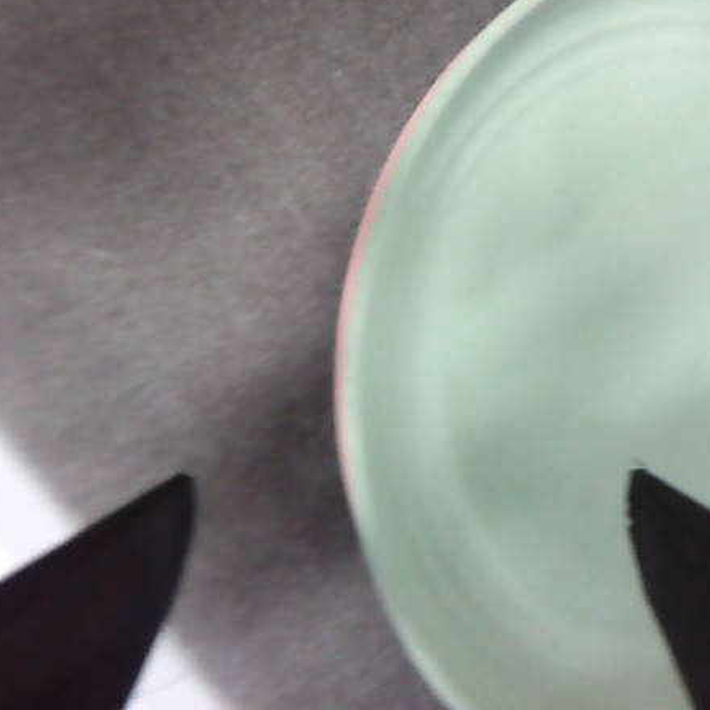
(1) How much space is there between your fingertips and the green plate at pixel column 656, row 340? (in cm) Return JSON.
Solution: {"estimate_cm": 10.2}
